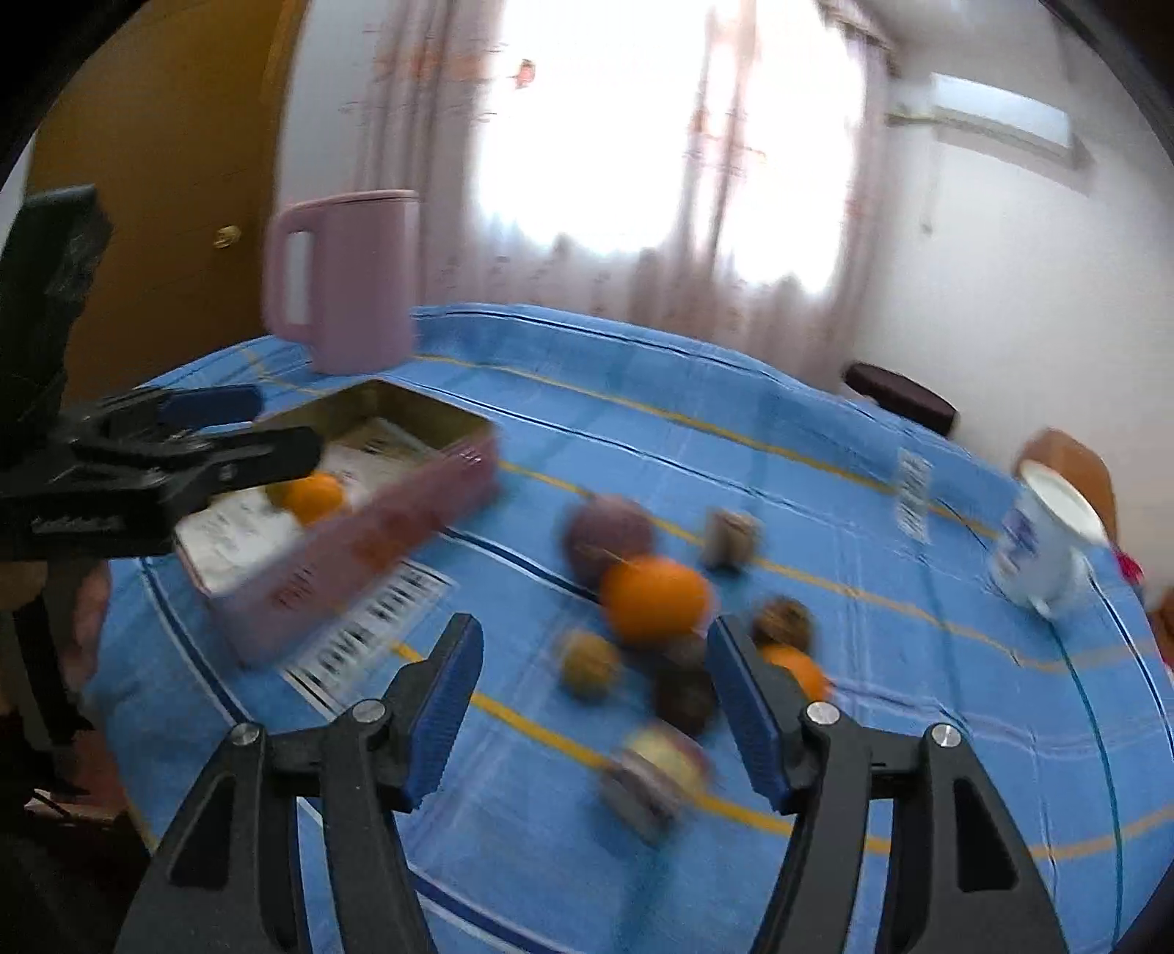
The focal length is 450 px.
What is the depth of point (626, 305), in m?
1.359
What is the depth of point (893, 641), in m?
0.211
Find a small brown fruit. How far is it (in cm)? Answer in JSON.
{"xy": [589, 663], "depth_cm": 17.2}
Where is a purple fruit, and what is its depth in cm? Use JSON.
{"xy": [607, 530], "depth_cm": 20.6}
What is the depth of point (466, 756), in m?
0.146
